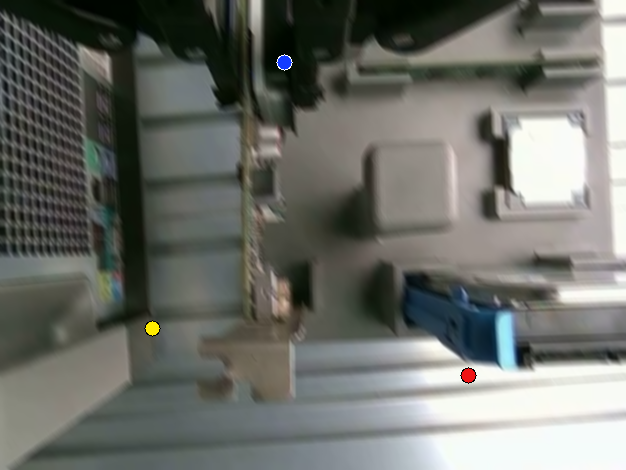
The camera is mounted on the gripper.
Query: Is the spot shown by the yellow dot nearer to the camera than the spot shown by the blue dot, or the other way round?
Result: the spot shown by the blue dot
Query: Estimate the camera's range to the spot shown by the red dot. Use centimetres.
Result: 30.4 cm
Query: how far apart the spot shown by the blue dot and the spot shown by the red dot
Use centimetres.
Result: 24.0 cm
